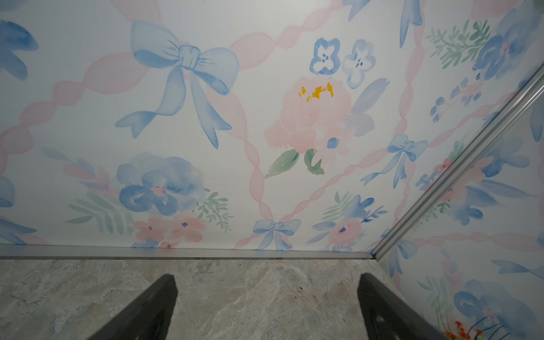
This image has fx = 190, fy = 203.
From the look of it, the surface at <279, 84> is 0.336 metres from the camera.
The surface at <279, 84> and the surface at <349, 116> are 0.178 metres apart.
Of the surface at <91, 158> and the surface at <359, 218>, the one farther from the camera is the surface at <359, 218>.
